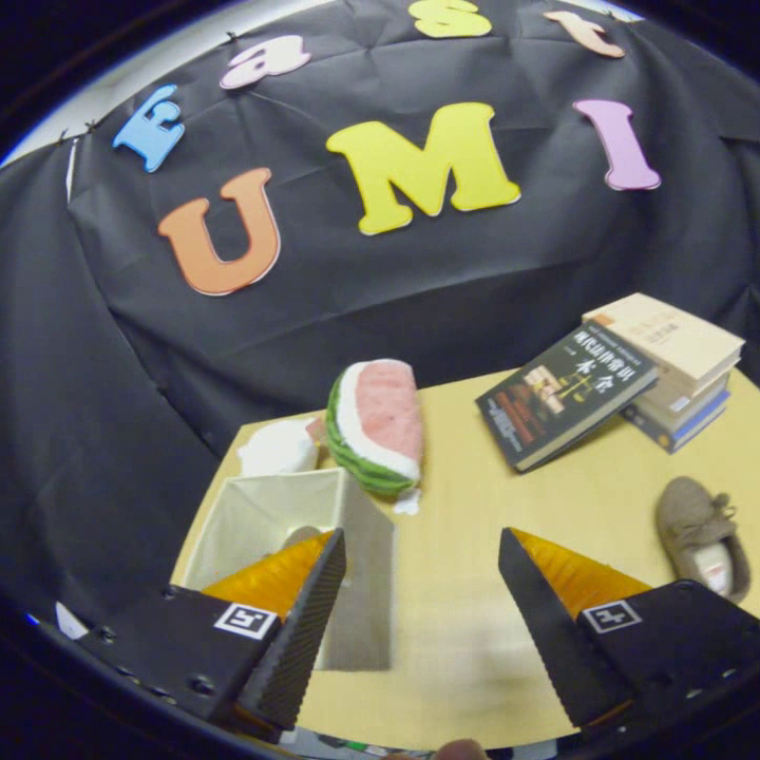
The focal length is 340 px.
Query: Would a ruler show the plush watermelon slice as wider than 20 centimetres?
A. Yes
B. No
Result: B
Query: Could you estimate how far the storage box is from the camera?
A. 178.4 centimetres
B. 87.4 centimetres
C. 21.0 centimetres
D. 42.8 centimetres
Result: D
